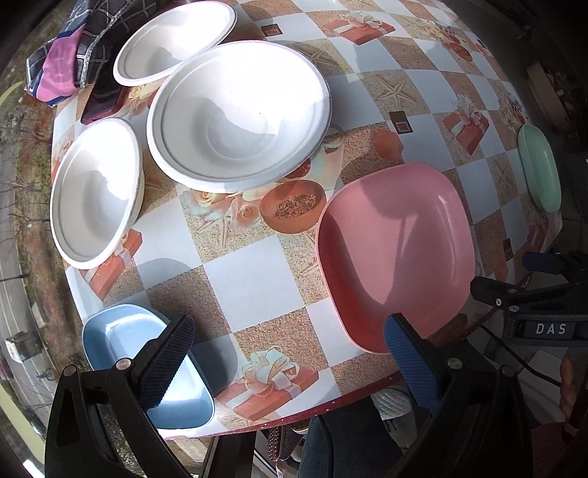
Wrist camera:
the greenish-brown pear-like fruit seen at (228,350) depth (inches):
No greenish-brown pear-like fruit in view
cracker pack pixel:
Cracker pack not found
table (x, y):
(257,265)
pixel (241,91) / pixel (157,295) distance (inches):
7.7
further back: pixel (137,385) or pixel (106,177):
pixel (106,177)
